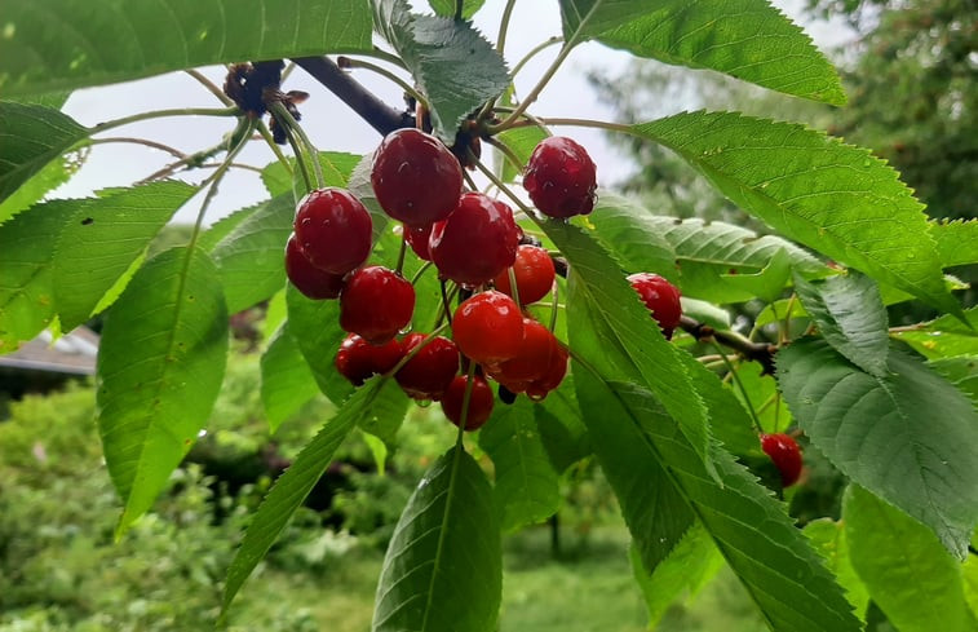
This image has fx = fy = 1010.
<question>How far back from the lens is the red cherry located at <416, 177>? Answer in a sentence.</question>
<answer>Measured from the camera, the red cherry located at <416, 177> is 21.6 cm away.</answer>
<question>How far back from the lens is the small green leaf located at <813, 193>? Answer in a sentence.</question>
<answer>Measured from the camera, the small green leaf located at <813, 193> is 24.8 cm away.</answer>
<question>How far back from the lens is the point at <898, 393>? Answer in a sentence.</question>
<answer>Measured from the camera, the point at <898, 393> is 26.7 cm away.</answer>
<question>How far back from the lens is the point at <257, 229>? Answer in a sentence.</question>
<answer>Measured from the camera, the point at <257, 229> is 33.8 cm away.</answer>
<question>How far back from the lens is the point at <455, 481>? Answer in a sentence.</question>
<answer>Measured from the camera, the point at <455, 481> is 28.0 cm away.</answer>
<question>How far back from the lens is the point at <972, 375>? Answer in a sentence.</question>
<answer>Measured from the camera, the point at <972, 375> is 29.6 cm away.</answer>
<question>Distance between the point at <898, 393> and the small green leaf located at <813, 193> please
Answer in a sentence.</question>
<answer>The real-world distance between the point at <898, 393> and the small green leaf located at <813, 193> is approximately 6.1 cm.</answer>
